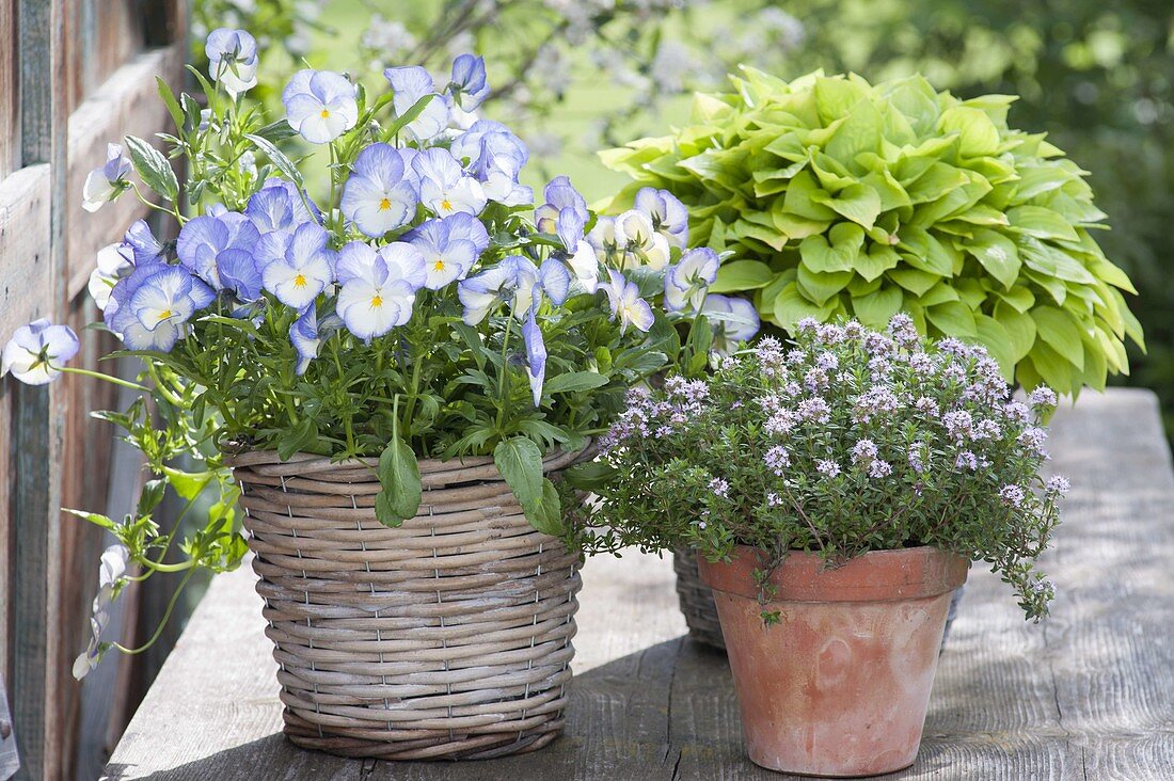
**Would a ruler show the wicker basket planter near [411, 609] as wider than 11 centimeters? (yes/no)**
Yes

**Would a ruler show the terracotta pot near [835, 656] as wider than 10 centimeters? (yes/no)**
Yes

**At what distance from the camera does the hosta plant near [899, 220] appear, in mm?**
Around 1422 millimeters.

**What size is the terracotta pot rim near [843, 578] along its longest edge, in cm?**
Roughly 15.8 centimeters at its longest.

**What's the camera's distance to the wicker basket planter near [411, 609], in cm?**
123.2 centimeters from the camera.

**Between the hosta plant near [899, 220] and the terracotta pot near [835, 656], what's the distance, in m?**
Straight line: 0.350 meters.

